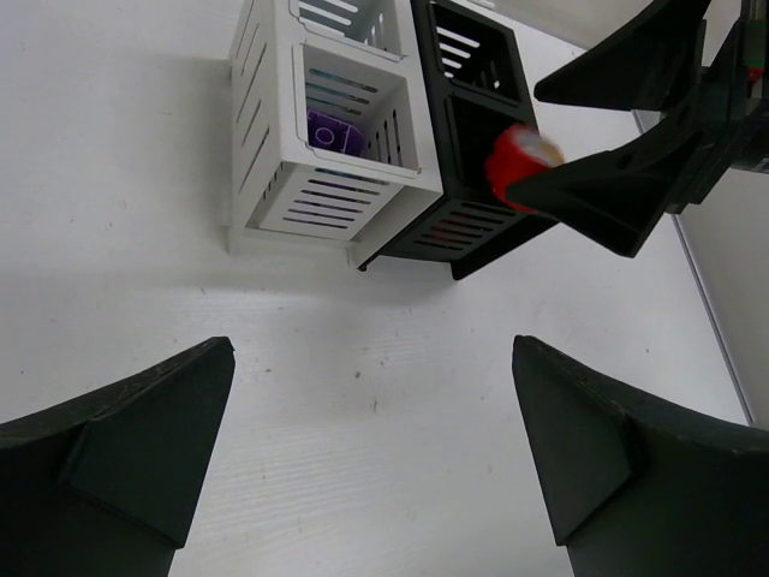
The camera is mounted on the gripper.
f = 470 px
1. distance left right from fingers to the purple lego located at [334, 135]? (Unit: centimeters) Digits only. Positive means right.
-3.2
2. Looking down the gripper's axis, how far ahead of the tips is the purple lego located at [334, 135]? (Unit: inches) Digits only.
8.7
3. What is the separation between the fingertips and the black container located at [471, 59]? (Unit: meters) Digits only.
0.362
